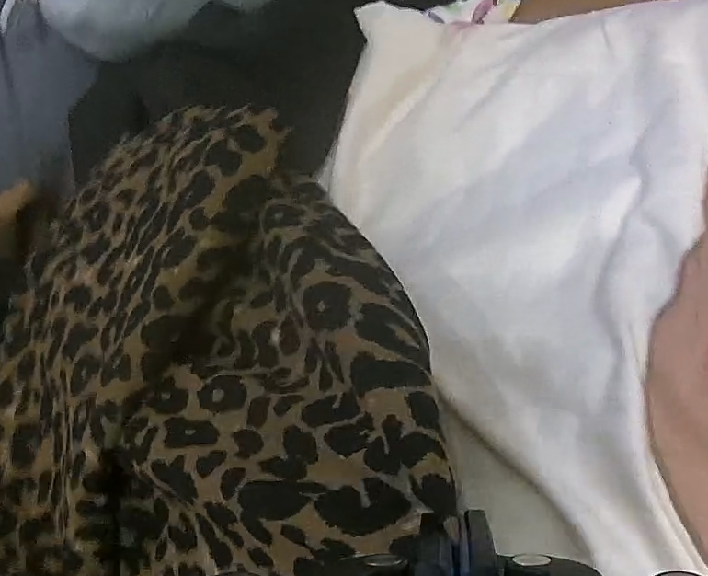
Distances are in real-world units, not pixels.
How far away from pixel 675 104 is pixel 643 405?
145 millimetres

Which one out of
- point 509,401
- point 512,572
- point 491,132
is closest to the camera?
point 512,572

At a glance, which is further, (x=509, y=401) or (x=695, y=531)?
(x=509, y=401)

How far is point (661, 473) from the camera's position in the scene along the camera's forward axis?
0.678 feet

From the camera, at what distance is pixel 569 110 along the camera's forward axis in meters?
0.32

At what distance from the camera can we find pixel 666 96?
285 millimetres

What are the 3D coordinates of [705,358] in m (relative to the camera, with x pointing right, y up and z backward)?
(0.122, -0.022, -0.215)

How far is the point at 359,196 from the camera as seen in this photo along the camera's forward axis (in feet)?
1.23

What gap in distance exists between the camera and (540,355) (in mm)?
263

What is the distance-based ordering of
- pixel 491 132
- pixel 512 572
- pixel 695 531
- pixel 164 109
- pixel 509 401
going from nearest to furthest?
1. pixel 512 572
2. pixel 695 531
3. pixel 509 401
4. pixel 491 132
5. pixel 164 109

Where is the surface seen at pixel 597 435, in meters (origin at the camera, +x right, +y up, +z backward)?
(0.086, -0.052, -0.230)

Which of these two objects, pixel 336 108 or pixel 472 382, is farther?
pixel 336 108

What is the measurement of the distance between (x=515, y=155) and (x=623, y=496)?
7.17 inches

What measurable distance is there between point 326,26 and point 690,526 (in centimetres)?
32.6

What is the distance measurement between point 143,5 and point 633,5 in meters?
0.31

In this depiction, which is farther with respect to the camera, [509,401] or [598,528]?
[509,401]

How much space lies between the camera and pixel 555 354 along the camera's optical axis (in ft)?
0.85

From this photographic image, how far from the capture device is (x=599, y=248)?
0.883ft

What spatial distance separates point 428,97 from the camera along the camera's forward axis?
1.258 feet

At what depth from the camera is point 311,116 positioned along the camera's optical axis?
38.0cm

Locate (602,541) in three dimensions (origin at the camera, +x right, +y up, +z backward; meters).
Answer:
(0.083, -0.085, -0.209)

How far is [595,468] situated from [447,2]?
32.5 centimetres

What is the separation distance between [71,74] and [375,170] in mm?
299
